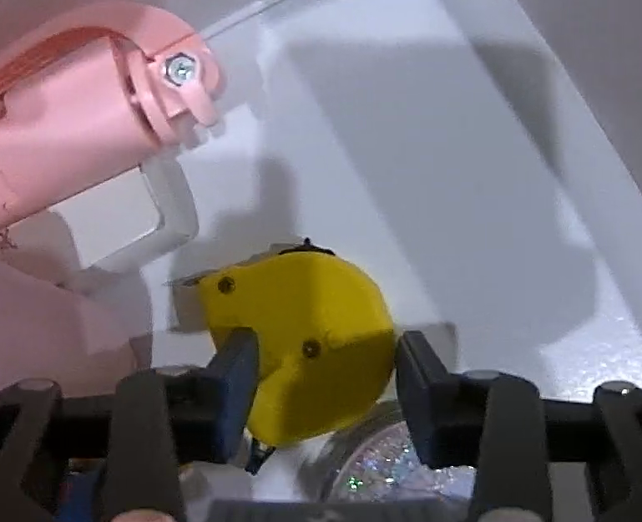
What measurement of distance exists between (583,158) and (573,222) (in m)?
0.021

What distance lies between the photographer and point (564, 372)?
0.178 m

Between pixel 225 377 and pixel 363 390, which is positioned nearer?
pixel 225 377

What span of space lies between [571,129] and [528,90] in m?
0.018

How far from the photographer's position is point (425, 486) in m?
0.177

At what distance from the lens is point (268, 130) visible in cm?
19.4

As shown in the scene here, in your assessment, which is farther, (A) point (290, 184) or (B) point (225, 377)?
(A) point (290, 184)

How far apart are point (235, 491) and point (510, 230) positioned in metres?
0.113

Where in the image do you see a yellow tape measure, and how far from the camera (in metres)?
(315, 328), 0.145 metres

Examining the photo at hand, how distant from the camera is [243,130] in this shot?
0.194m

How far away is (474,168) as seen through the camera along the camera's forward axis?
189 mm

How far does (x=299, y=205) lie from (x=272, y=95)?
0.036 meters

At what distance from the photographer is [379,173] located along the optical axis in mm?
191

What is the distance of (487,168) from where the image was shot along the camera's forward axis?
0.619ft

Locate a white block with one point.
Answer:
[140, 220]

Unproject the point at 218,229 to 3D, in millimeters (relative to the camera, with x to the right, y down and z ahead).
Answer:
(-31, -9, 190)

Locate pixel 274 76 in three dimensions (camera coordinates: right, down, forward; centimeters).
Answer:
(-1.5, -5.8, 19.6)

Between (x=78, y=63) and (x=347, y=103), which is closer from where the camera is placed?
(x=78, y=63)

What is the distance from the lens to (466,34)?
19.3 cm
